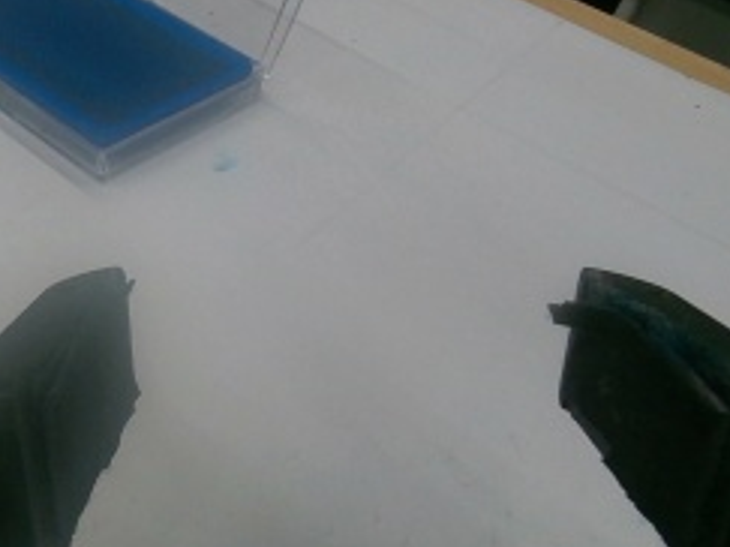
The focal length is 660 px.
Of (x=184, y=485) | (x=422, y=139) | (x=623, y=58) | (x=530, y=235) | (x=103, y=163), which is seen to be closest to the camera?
(x=184, y=485)

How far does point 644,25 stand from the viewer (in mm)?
1608

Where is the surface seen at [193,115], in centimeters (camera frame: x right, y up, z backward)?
(-6.6, 6.0, -24.6)

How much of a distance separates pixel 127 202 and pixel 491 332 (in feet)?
0.427

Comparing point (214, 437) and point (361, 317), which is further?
point (361, 317)

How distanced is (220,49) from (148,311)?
0.431 feet

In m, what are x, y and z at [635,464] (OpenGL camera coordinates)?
(0.033, -0.024, -0.085)

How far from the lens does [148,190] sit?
22.5 cm

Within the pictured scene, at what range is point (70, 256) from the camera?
0.196m

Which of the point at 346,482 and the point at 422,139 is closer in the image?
the point at 346,482

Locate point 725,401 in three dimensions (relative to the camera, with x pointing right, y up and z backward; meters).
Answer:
(0.037, -0.013, -0.072)

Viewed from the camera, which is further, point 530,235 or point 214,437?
point 530,235

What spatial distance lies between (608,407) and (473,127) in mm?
233

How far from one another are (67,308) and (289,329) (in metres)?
0.122

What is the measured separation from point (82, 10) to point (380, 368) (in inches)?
7.89

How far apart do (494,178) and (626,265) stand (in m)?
0.062

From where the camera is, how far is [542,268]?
24.9 centimetres

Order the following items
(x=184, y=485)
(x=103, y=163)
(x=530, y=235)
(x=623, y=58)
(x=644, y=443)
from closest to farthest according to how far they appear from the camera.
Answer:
(x=644, y=443) → (x=184, y=485) → (x=103, y=163) → (x=530, y=235) → (x=623, y=58)

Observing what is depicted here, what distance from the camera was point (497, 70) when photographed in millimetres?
351

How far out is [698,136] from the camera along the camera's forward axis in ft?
1.147

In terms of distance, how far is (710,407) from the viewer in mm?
72

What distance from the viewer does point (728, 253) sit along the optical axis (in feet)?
0.936

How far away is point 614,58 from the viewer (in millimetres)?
394
